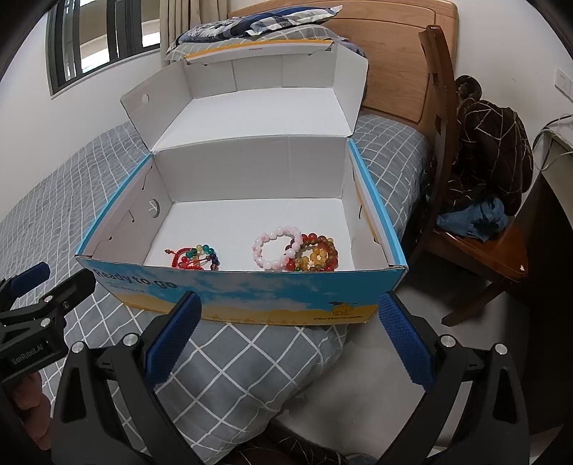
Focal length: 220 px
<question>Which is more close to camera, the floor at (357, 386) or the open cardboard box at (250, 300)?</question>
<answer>The open cardboard box</answer>
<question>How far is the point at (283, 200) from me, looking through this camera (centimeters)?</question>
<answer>38.2 cm</answer>
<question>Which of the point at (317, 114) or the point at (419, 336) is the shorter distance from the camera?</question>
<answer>The point at (419, 336)</answer>
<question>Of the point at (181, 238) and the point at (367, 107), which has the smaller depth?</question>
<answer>The point at (181, 238)</answer>
